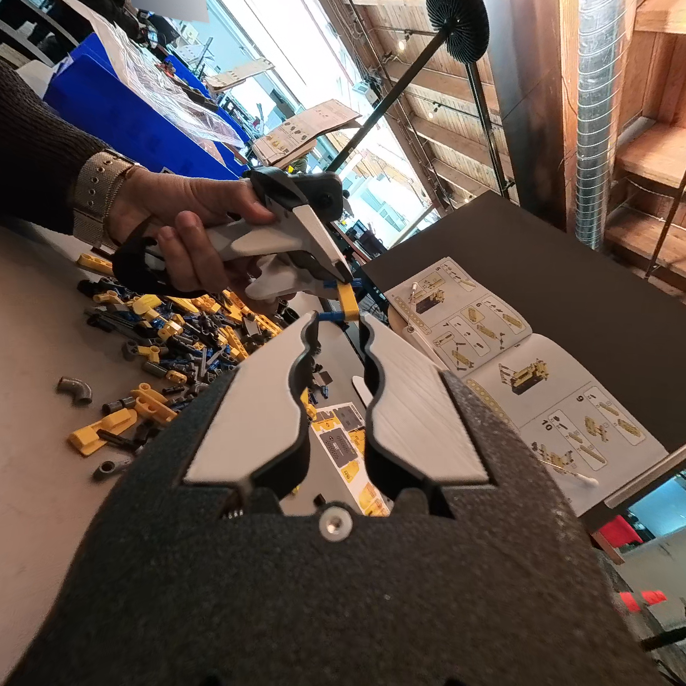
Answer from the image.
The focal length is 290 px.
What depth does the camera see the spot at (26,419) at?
roughly 151 mm
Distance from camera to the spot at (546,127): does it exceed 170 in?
no
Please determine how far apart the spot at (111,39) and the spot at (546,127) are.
roughly 3648 mm
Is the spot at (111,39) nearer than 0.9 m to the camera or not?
yes
